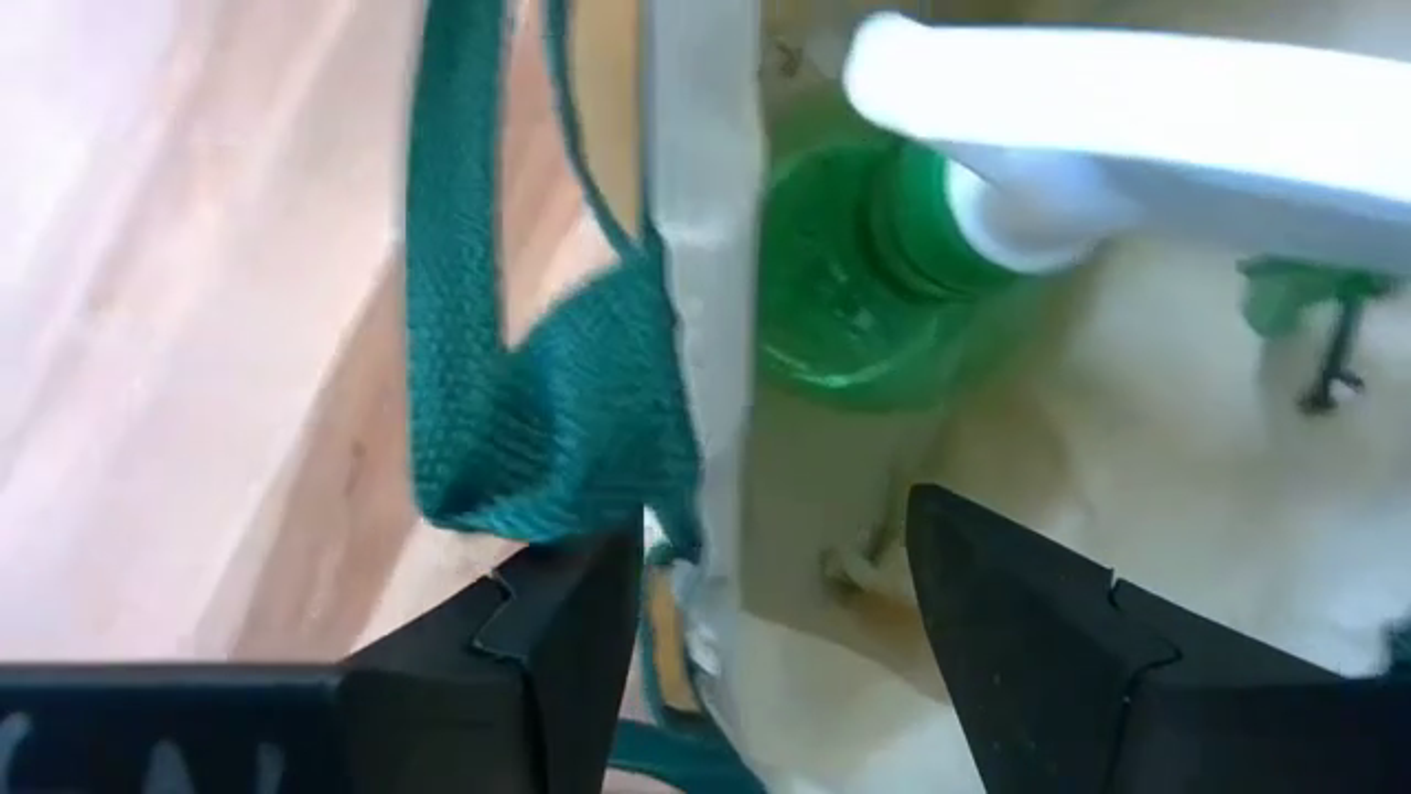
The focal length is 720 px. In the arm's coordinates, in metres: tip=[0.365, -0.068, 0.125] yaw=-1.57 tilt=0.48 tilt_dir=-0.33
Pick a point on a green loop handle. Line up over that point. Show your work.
Green loop handle: at (519, 442)
Spot straight below the gripper: (682, 503)
Error right in the picture ≈ -0.037 m
Error up in the picture ≈ 0.012 m
Picture right, in the arm's axes = (cos(yaw), sin(yaw)) = (cos(-1.57), sin(-1.57)) = (0.001, -1.000)
Picture up, in the arm's axes = (-sin(yaw), cos(yaw)) = (1.000, 0.001)
Move = error right · picture right + error up · picture up = -0.037 · (0.001, -1.000) + 0.012 · (1.000, 0.001) = (0.012, 0.037) m
Goal = tip + move = (0.365, -0.068) + (0.012, 0.037) = (0.377, -0.031) m
Length of the move = √(0.012² + 0.037²) = 0.039 m
Lined up before moving (within 0.02 m)? 0.039 ≥ 0.02, so no
